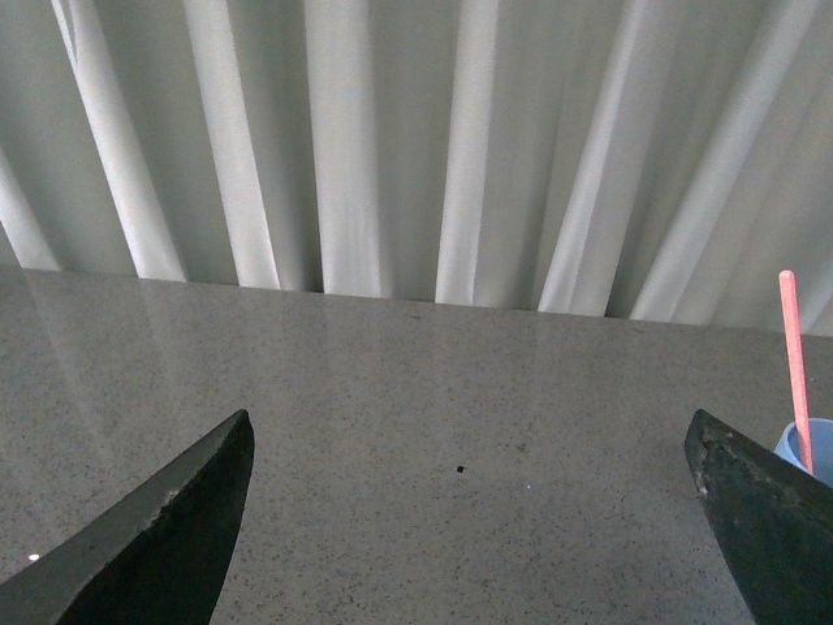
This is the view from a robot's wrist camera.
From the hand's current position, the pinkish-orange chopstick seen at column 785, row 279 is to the right.
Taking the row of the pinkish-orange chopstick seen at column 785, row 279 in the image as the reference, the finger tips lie below it.
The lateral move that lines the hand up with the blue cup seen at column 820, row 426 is 27.7 centimeters to the right.
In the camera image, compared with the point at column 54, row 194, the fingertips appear lower.
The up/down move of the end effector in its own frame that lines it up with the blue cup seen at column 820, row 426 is 17.7 centimeters down.
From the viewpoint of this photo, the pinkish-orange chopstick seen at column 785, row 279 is 28.5 centimeters away.
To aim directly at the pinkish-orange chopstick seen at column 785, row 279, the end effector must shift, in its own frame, down.
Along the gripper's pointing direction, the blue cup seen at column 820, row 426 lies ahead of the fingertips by 19.9 centimeters.
